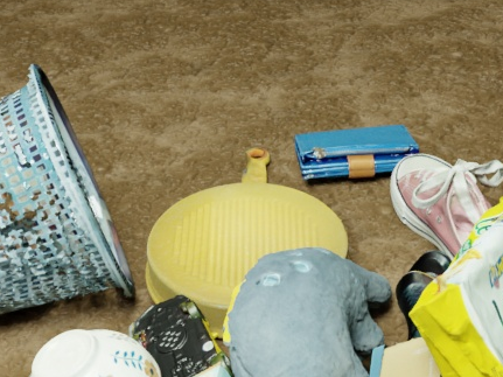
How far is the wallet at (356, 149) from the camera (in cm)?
121.1
